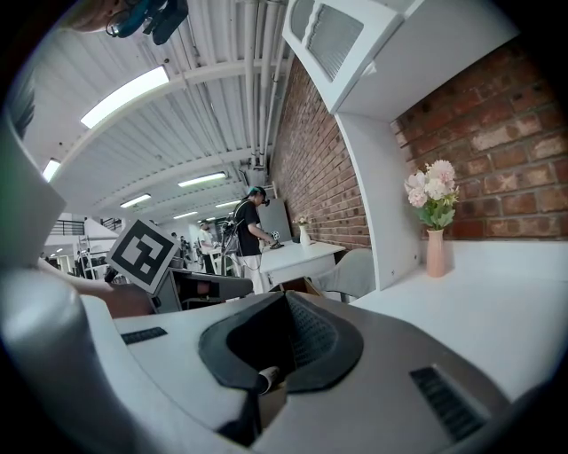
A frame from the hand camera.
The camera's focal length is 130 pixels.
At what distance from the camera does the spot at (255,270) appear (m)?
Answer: 1.358
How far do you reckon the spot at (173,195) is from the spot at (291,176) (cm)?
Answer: 373.2
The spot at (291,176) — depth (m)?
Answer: 1.835
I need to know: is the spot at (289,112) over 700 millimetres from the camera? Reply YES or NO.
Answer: YES.
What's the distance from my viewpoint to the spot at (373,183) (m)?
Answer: 0.303
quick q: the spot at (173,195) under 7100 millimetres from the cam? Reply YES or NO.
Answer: YES.
